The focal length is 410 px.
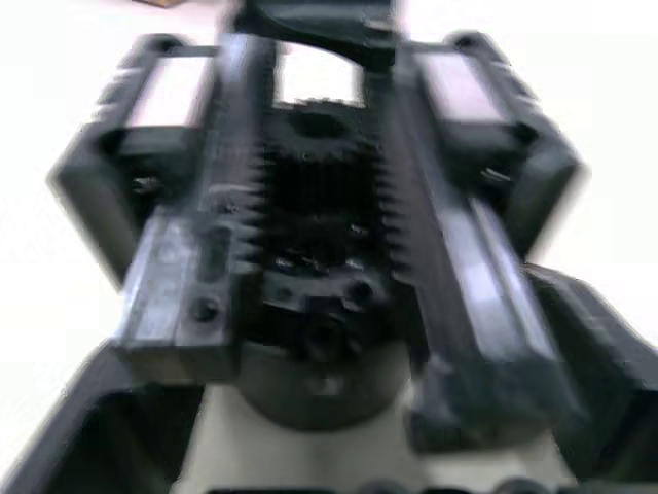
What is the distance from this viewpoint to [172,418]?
2.60 inches

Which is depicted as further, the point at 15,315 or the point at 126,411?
the point at 15,315

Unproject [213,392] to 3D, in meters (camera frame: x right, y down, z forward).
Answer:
(-0.029, 0.036, 0.099)

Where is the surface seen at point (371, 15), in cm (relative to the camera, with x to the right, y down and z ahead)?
(0.8, -4.1, 7.2)

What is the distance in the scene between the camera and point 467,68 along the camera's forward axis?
7.0 cm

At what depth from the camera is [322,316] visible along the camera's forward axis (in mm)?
62

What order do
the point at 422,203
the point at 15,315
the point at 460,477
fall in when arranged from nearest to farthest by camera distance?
the point at 422,203, the point at 460,477, the point at 15,315

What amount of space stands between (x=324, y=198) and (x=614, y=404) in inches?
2.15

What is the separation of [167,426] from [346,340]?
3.2 centimetres

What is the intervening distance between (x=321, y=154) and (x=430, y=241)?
2.6 centimetres

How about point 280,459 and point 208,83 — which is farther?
point 280,459

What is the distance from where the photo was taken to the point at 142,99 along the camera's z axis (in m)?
0.064

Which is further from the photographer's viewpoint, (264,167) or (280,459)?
(280,459)

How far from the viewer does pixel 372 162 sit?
0.068 m

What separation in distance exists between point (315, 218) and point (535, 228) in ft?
0.122

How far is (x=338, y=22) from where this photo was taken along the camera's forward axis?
0.070 m

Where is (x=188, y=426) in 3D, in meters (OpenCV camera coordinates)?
(-0.025, 0.032, 0.072)

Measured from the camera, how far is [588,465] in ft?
0.207

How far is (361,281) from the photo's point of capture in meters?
0.066

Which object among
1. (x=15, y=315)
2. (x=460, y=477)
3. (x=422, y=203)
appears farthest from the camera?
(x=15, y=315)

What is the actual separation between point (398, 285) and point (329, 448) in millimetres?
55

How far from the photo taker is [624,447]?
0.187ft
